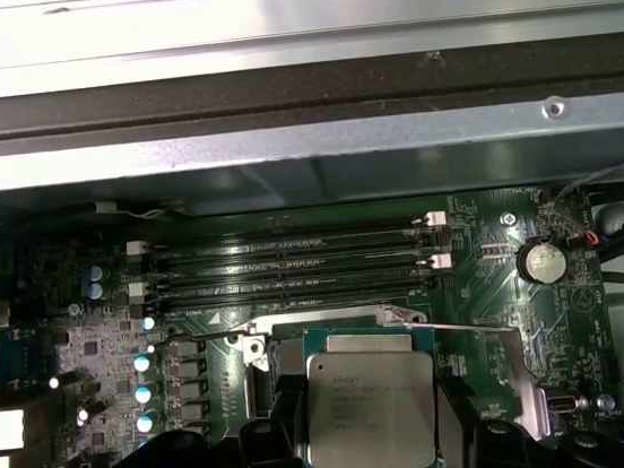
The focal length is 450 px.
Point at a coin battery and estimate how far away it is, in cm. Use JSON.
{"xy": [542, 260], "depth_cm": 22.2}
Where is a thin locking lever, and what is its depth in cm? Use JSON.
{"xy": [465, 326], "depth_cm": 22.4}
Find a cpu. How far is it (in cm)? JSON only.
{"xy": [369, 406], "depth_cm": 14.8}
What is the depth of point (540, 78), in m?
0.085
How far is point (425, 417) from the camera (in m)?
0.147
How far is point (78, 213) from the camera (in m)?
0.187
